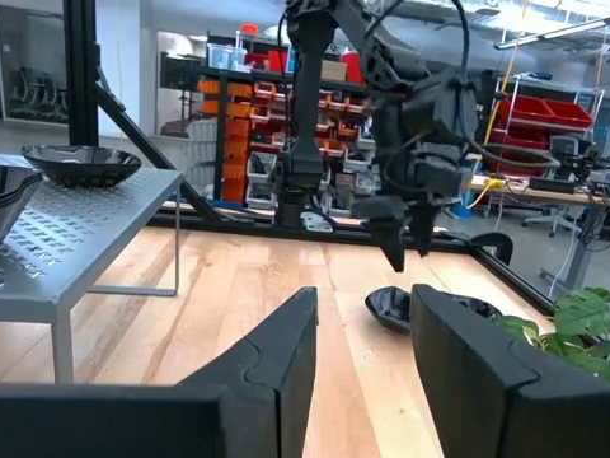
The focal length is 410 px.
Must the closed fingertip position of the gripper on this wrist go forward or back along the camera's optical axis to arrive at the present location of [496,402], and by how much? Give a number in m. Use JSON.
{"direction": "back", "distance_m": 0.047}

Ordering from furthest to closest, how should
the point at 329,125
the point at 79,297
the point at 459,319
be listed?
the point at 329,125
the point at 79,297
the point at 459,319

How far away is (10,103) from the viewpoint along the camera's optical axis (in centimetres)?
455.1

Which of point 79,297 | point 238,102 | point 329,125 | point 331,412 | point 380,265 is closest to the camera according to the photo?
point 79,297

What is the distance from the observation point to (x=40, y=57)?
448.5 cm

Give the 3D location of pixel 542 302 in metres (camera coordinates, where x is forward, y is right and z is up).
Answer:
(0.576, 0.341, -0.105)

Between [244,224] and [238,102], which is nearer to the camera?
[244,224]

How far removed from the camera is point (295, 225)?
776 mm

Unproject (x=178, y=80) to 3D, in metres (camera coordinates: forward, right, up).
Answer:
(4.528, -1.372, 1.610)

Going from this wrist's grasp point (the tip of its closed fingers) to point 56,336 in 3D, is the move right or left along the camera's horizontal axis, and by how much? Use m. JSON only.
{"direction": "left", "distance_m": 0.127}

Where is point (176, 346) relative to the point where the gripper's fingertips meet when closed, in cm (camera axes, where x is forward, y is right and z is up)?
(30.9, -14.4, -9.9)

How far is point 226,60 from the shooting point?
264.5 centimetres

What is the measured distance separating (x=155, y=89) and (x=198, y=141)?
6.878 feet

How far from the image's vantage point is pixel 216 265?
0.626 m

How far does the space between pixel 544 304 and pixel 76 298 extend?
1.916 feet

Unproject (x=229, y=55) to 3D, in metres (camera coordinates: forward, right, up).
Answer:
(2.644, -0.480, 1.105)

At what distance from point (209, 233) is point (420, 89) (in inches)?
17.77

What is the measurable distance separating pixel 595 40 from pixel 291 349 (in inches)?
218.36

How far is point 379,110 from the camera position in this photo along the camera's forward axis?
509 millimetres

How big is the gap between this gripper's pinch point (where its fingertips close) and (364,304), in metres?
0.453

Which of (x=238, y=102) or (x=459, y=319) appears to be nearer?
(x=459, y=319)

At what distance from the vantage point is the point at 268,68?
8.463ft

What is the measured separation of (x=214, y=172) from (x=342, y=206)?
0.957 metres

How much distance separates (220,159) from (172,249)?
2.182 m

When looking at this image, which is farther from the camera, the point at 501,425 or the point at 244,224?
the point at 244,224

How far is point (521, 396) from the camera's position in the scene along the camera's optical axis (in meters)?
0.056

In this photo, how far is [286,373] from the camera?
2.47 inches
